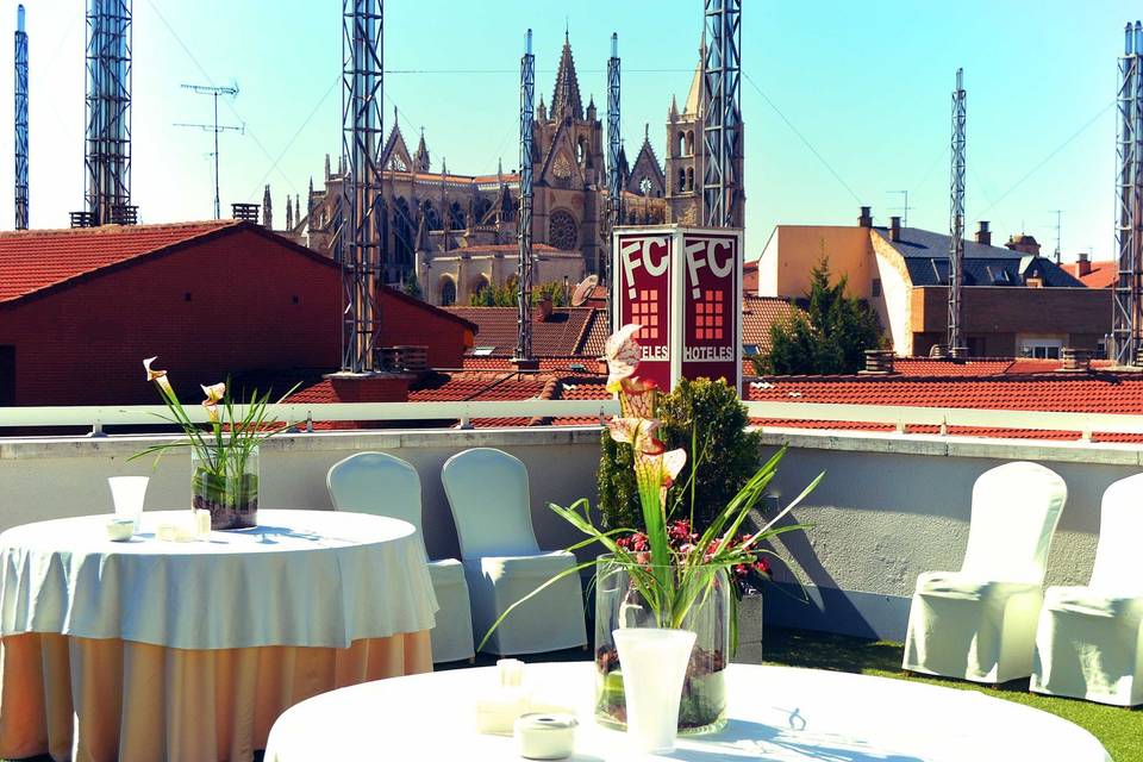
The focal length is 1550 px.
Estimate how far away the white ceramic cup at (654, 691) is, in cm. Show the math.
Edge pixels: (654, 628), (654, 753)
Actual size ≈ 28.0 cm
Apparent size = 753 - 628 = 125 px
Distance from the camera = focal length * actual size / apparent size = 1550 * 28.0 / 125 = 347.2 cm
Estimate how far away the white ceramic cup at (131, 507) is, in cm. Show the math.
Edge pixels: (136, 476), (136, 532)
Actual size ≈ 24.4 cm
Apparent size = 532 - 476 = 56 px
Distance from the camera = focal length * actual size / apparent size = 1550 * 24.4 / 56 = 675.4 cm
